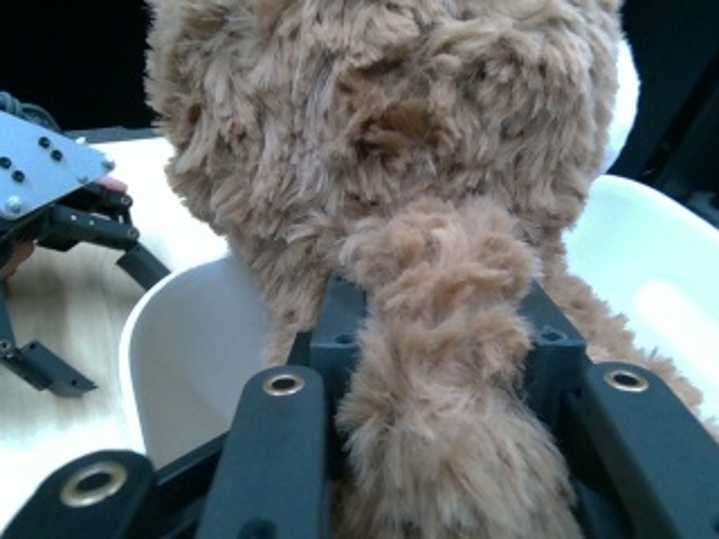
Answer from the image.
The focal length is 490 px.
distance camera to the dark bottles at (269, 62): Dark bottles not found
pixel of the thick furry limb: (441, 371)
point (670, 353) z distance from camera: 25.6 centimetres
